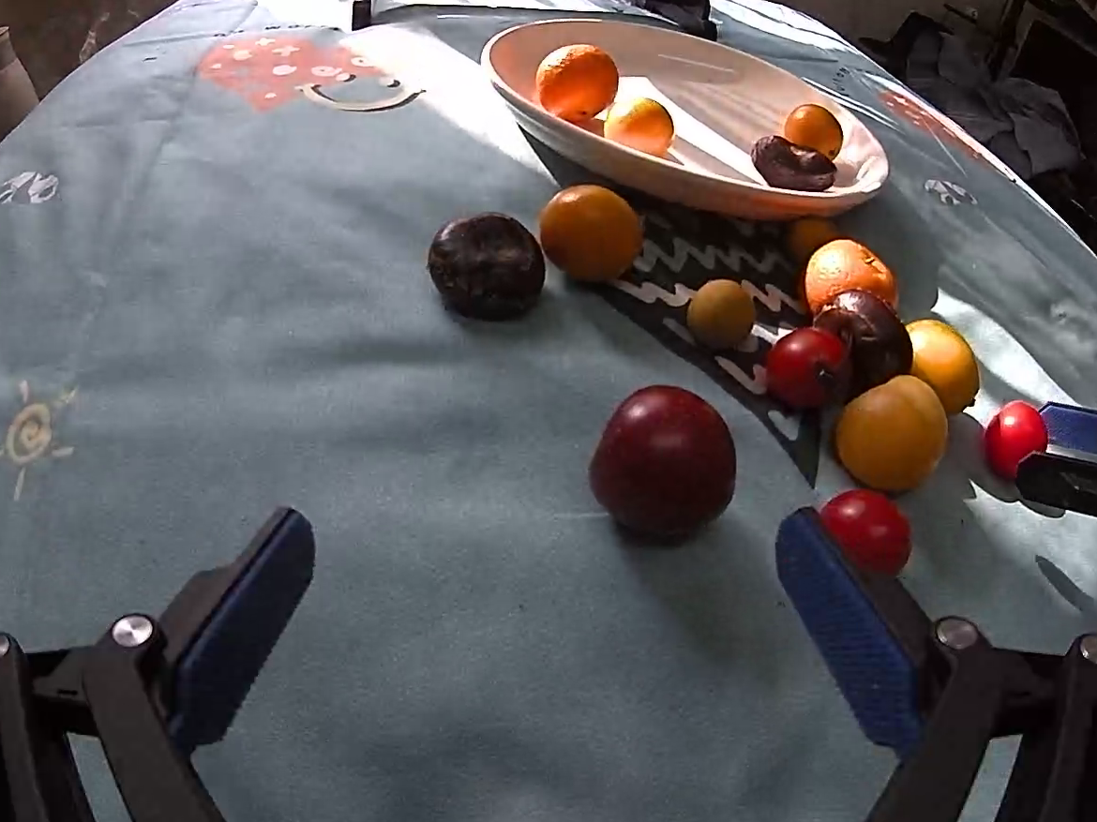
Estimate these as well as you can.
If this photo were printed on thin paper, held up to a light and viewed from the back, on which side would the red tomato at (x=1019, y=431) be: right or left? Answer: Left
In a left-right mirrored copy of the photo, which side of the red tomato at (x=1019, y=431) is the orange-yellow fruit at (x=587, y=228) on, right or left? Answer: Right
Suppose the picture is rotated 270 degrees counterclockwise. Is the cherry tomato at (x=873, y=532) then in the bottom or top half? Answer: Bottom
If you sort the orange-yellow fruit at (x=587, y=228) and the cherry tomato at (x=873, y=532) by x ascending, which is at index 0, the cherry tomato at (x=873, y=532) or the orange-yellow fruit at (x=587, y=228)? Answer: The orange-yellow fruit
